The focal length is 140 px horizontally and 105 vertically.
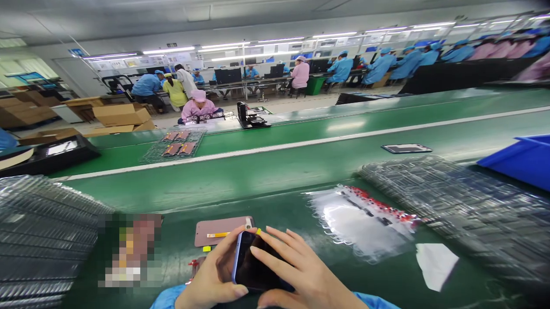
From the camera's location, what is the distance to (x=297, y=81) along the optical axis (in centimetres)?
385.3

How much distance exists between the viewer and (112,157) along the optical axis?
59.4cm

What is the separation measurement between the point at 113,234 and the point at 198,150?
543 millimetres

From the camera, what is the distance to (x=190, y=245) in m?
0.31

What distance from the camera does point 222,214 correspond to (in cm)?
38.8

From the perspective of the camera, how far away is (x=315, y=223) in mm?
429

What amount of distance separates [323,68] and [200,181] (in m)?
5.17

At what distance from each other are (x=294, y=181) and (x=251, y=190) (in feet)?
0.54

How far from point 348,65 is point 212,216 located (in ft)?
16.93

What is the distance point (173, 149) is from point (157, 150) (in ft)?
0.33

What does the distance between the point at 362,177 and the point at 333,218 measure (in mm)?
255

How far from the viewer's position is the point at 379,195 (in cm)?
57.6

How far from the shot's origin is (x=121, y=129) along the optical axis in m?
1.30

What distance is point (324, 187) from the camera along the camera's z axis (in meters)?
0.54

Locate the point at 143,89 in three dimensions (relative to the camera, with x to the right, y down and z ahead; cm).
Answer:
(-302.7, -205.4, 247.8)

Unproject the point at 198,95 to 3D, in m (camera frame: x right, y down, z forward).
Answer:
(-0.860, -0.911, 1.393)

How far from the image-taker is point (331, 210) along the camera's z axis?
460 millimetres

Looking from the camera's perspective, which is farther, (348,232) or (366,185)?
(366,185)

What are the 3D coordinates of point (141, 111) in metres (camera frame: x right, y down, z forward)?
(-1.798, -0.804, 1.455)
